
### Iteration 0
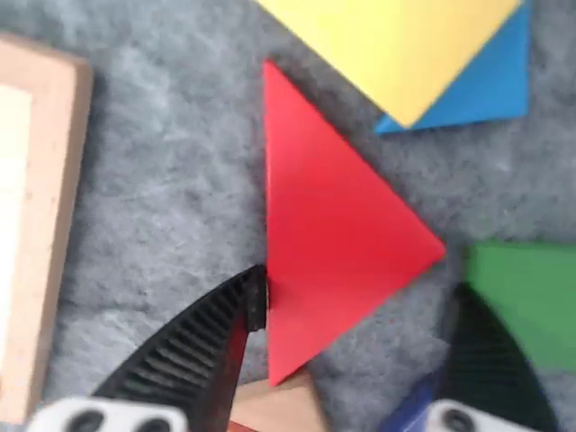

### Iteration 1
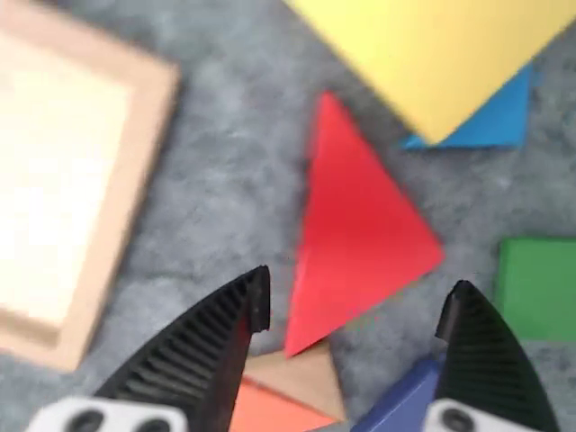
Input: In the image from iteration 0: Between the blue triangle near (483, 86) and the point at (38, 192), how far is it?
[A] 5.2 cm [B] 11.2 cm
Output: B
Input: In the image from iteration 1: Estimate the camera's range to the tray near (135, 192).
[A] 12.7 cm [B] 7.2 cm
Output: A
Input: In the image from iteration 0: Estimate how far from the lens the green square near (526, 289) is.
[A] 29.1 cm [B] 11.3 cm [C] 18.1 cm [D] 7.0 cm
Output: B
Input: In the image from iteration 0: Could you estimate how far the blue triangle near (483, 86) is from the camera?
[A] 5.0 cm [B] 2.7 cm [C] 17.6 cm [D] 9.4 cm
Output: D
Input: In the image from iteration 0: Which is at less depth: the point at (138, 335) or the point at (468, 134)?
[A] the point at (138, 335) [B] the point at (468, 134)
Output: B
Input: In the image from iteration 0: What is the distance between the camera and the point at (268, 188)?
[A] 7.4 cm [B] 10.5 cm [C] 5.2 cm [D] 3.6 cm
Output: B
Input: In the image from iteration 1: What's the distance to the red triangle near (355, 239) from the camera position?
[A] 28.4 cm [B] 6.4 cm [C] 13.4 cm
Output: C
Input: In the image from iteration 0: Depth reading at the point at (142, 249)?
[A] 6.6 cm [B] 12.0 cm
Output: B
